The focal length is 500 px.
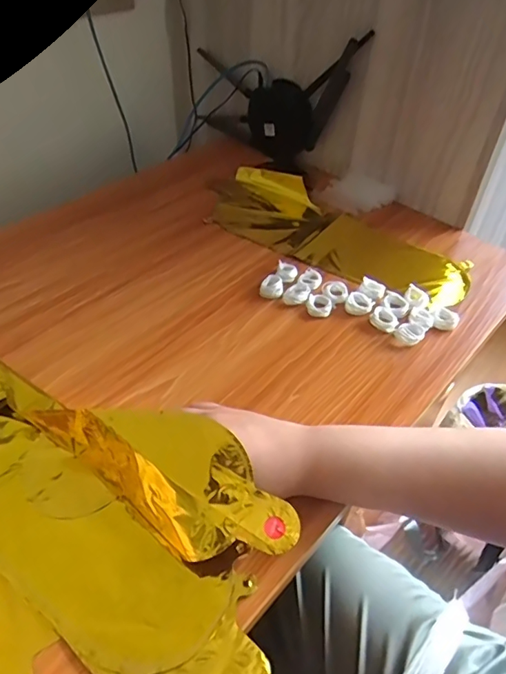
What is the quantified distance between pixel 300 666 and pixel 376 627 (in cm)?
10.2

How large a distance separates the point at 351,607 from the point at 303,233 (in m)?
0.495

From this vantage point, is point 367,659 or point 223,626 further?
point 367,659

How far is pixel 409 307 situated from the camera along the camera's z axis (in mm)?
566

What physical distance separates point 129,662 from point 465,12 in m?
0.702

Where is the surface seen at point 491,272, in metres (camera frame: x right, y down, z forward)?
(0.314, -0.085, 0.653)

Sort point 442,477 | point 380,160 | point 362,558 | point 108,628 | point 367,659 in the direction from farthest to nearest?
point 380,160, point 362,558, point 367,659, point 442,477, point 108,628

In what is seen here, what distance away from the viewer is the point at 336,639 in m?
0.555

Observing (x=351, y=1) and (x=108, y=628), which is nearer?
(x=108, y=628)

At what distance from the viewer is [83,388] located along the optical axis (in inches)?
19.15

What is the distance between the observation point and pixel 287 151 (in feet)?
2.597

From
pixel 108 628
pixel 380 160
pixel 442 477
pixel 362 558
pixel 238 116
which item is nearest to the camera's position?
pixel 108 628

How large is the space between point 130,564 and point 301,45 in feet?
2.287

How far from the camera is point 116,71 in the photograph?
3.054 ft

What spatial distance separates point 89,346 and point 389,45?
522 mm

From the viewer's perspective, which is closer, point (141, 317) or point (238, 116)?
point (141, 317)

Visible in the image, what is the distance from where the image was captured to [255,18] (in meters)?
0.740

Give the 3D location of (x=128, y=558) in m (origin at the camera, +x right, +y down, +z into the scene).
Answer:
(-0.092, 0.165, 0.370)

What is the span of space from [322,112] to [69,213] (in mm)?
394

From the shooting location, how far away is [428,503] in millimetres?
391

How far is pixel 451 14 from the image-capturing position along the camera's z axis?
570 mm

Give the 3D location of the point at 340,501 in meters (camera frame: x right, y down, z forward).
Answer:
(0.066, 0.124, 0.375)

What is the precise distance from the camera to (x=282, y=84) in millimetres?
748
